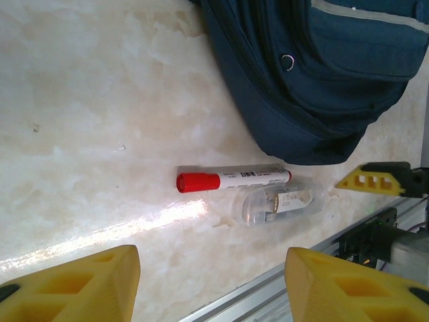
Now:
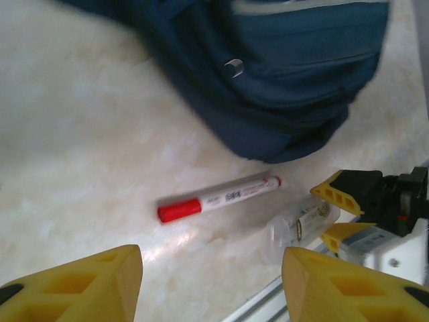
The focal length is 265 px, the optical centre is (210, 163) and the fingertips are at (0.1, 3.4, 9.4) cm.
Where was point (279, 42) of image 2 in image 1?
[337, 46]
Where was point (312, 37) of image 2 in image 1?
[366, 49]
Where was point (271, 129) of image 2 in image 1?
[305, 129]
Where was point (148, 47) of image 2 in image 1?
[202, 23]
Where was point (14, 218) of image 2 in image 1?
[43, 163]
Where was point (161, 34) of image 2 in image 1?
[225, 13]
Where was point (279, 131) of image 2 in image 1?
[313, 132]
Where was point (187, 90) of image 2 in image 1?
[233, 74]
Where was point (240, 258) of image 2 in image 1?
[239, 247]
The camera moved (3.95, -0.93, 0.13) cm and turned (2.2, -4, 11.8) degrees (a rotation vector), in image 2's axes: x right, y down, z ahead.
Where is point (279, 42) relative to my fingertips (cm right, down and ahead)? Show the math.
Same point in image 1: (337, 46)
Lens distortion: small
Without the rotation = (337, 46) rotated by (-2.2, 4, -11.8) degrees = (331, 29)
Parallax in x = 331 - 279 = 52 px
Pixels from centre = 331 - 210 = 121 px
Depth = (focal length * move right - pixels from centre * move ahead) / parallax = (265 * 3.95 - 121 * 0.13) / 52 = (1046.75 - 15.73) / 52 = 1031.02 / 52 = 19.8 cm
Right of the camera = (x - centre x) * depth / focal length = (279 - 210) * 19.8 / 265 = 5.2 cm
Down from the camera = (y - centre y) * depth / focal length = (42 - 163) * 19.8 / 265 = -9.0 cm
Offset = (right, down, depth) - fingertips = (5.2, -9.0, 19.8) - (0.1, 3.4, 9.4) = (5.1, -12.4, 10.4) cm
Would the fingertips close on that exact spot? no
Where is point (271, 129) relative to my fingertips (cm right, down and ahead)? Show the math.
Same point in image 1: (305, 129)
Lens distortion: small
Without the rotation = (305, 129) rotated by (-2.2, 4, -11.8) degrees = (317, 117)
Parallax in x = 317 - 271 = 46 px
Pixels from centre = 317 - 210 = 107 px
Depth = (focal length * move right - pixels from centre * move ahead) / parallax = (265 * 3.95 - 107 * 0.13) / 46 = (1046.75 - 13.91) / 46 = 1032.84 / 46 = 22.5 cm
Right of the camera = (x - centre x) * depth / focal length = (271 - 210) * 22.5 / 265 = 5.2 cm
Down from the camera = (y - centre y) * depth / focal length = (129 - 163) * 22.5 / 265 = -2.9 cm
Offset = (right, down, depth) - fingertips = (5.2, -2.9, 22.5) - (0.1, 3.4, 9.4) = (5.1, -6.3, 13.1) cm
Would the fingertips close on that exact spot? no
